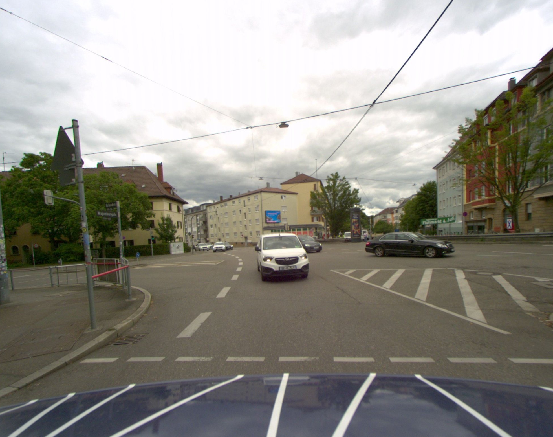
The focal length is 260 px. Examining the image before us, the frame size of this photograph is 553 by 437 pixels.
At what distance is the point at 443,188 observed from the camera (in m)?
51.9

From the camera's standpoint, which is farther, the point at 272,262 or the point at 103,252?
the point at 103,252

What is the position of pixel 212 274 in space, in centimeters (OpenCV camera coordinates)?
(-332, 292, 1326)

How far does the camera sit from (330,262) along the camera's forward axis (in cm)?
1525

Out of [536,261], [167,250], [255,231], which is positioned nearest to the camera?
[536,261]

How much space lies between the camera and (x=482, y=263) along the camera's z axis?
36.2 feet

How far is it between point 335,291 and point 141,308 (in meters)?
5.54

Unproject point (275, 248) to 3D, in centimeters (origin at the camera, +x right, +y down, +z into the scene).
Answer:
(0, 138, 1147)

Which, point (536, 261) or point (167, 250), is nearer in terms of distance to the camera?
point (536, 261)

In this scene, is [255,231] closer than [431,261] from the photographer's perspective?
No

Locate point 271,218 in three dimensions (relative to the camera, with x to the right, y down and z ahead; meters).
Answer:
(-1.04, 0.08, 59.73)

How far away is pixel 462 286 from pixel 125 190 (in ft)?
119

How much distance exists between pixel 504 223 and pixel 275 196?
42275mm

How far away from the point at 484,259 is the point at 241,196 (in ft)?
191

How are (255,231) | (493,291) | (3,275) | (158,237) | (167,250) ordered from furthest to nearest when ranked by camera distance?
(255,231) → (158,237) → (167,250) → (3,275) → (493,291)

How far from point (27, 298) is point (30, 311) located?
3376 millimetres

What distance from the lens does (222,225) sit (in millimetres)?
76235

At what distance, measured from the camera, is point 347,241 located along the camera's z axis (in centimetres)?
3725

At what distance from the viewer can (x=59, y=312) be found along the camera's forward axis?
6.88 metres

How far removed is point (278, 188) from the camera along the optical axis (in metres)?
68.1

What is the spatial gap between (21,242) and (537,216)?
67.8m

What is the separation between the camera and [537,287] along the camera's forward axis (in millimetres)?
6655

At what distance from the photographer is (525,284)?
7.00m
